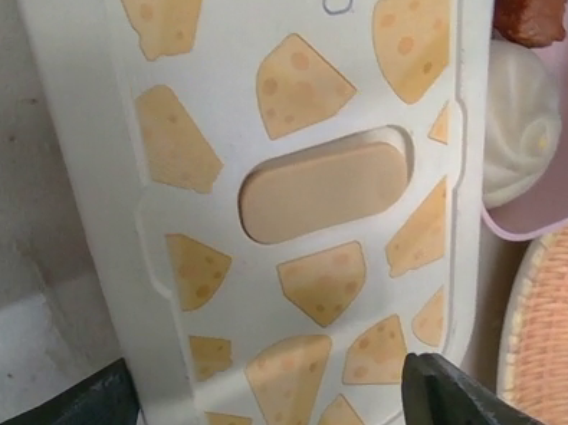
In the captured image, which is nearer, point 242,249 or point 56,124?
point 56,124

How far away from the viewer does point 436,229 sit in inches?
6.41

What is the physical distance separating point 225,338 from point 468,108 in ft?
0.269

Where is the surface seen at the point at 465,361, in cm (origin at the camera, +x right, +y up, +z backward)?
(8.8, -7.2, -29.0)

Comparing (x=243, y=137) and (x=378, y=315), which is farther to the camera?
(x=378, y=315)

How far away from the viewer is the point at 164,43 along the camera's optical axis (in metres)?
0.114

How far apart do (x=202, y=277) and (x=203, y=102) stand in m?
0.037

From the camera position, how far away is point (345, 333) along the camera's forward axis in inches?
6.26

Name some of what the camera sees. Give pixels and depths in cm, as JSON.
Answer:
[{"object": "pale bun", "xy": [522, 127], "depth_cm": 19.8}, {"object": "cheese-patterned lid", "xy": [299, 184], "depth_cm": 13.7}]

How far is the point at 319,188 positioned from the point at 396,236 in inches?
1.13

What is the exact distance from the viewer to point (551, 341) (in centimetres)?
31.9

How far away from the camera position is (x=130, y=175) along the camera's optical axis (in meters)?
0.120

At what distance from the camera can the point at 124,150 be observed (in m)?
0.118

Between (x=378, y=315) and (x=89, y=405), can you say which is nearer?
(x=89, y=405)

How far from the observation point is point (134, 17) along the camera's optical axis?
0.362 ft

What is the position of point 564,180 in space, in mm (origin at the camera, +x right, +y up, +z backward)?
(112, 13, -242)

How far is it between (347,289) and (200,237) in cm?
4.3

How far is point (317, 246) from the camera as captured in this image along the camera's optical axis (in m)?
0.146
